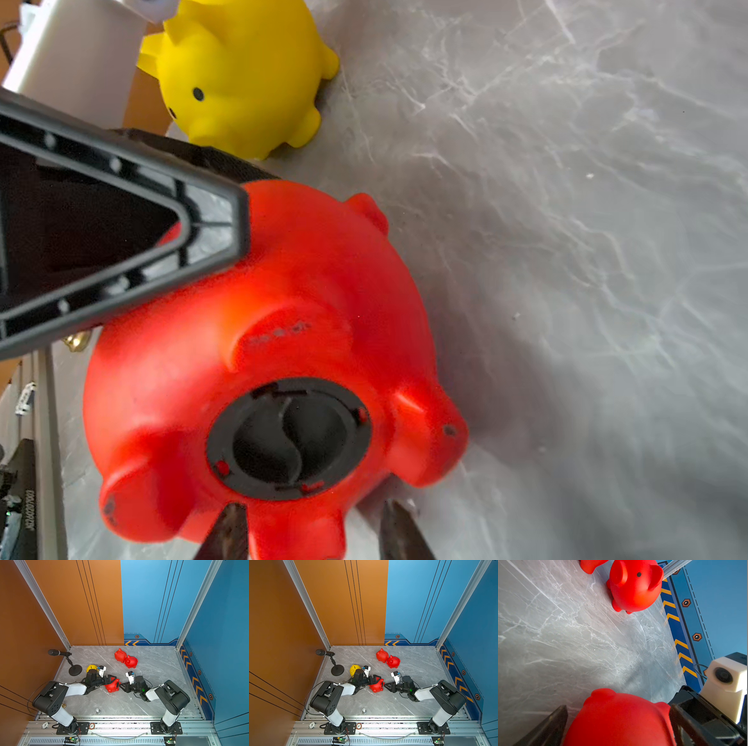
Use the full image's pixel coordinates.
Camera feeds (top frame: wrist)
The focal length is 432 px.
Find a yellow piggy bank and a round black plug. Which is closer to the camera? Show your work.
Yellow piggy bank: at (243, 58), depth ≈ 24.4 cm
Round black plug: at (287, 439), depth ≈ 11.2 cm
Depths: 11.2 < 24.4
Closer: round black plug
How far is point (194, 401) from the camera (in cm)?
10.2
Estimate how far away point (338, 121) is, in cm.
28.0
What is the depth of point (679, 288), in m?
0.12
